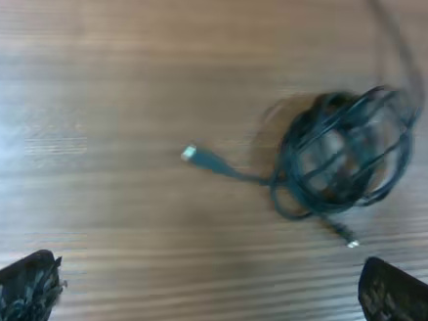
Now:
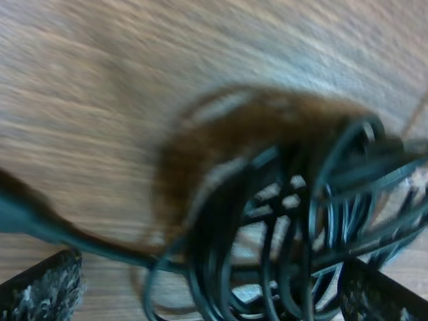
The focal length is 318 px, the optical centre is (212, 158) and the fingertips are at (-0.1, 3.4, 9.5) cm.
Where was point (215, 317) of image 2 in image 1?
[311, 197]
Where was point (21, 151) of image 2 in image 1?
[213, 142]
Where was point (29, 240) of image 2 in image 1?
[221, 177]
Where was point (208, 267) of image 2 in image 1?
[298, 172]
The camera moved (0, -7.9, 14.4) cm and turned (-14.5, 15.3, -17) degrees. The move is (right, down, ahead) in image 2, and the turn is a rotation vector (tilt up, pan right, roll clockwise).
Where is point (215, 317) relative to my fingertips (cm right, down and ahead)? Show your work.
Match in image 1: (311, 197)
Lens distortion: small
Corrected for the turn = (311, 197) rotated by (14.5, -15.3, 17) degrees = (220, 131)
Disparity in y = 131 - 317 = -186 px
Pixels from centre = 131 - 158 = -27 px
Depth = (focal length * move down - pixels from centre * move ahead) / disparity = (318 * (-7.9) - (-27) * 14.4) / (-186) = (-2512.2 - (-388.8)) / (-186) = -2123.4 / (-186) = 11.4 cm
Right of the camera = (x - centre x) * depth / focal length = (215 - 212) * 11.4 / 318 = 0.1 cm
Down from the camera = (y - centre y) * depth / focal length = (317 - 158) * 11.4 / 318 = 5.7 cm
From the fingertips = (right, down, depth) - fingertips = (0.1, 5.7, 11.4) - (-0.1, 3.4, 9.5) = (0.2, 2.3, 1.9) cm
Between the fingers? no
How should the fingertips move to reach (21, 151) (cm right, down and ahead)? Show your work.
Match in image 1: (213, 142)
Lens distortion: small
Corrected for the turn = (213, 142) rotated by (14.5, -15.3, 17) degrees = (143, 45)
Disparity in x = 143 - 21 = 122 px
Pixels from centre = 143 - 212 = -69 px
Depth = (focal length * move right - pixels from centre * move ahead) / disparity = (318 * 0 - (-69) * 14.4) / 122 = (0 - (-993.6)) / 122 = 993.6 / 122 = 8.1 cm
Right of the camera = (x - centre x) * depth / focal length = (21 - 212) * 8.1 / 318 = -4.9 cm
Down from the camera = (y - centre y) * depth / focal length = (151 - 158) * 8.1 / 318 = -0.2 cm
From the fingertips = (right, down, depth) - fingertips = (-4.9, -0.2, 8.1) - (-0.1, 3.4, 9.5) = (-4.8, -3.6, -1.4) cm
Between the fingers? no
